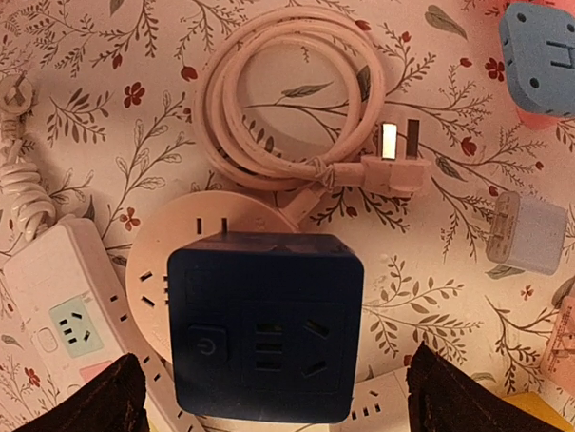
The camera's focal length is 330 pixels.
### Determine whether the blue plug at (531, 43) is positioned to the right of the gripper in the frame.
yes

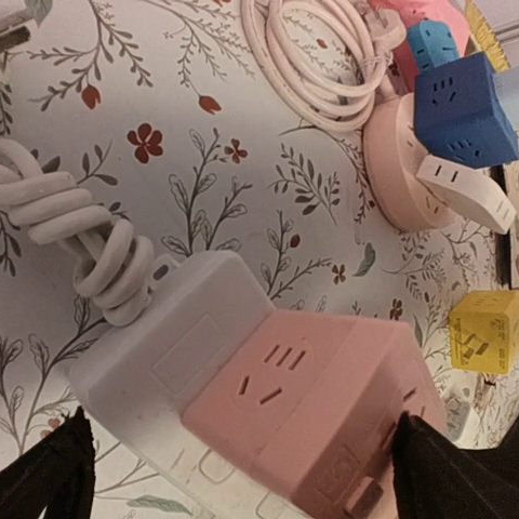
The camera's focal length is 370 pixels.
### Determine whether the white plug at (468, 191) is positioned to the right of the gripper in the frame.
yes

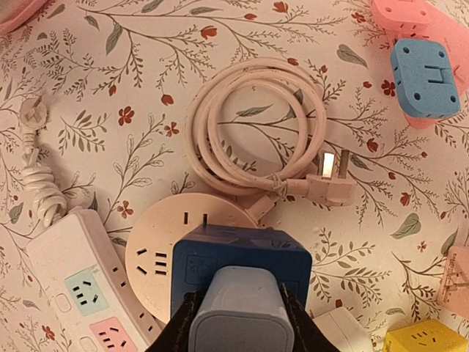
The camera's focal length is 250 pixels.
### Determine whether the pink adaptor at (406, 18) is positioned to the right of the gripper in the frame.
yes

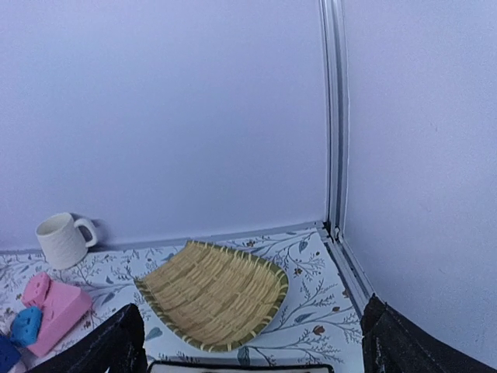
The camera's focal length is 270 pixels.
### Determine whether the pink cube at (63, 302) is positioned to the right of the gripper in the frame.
no

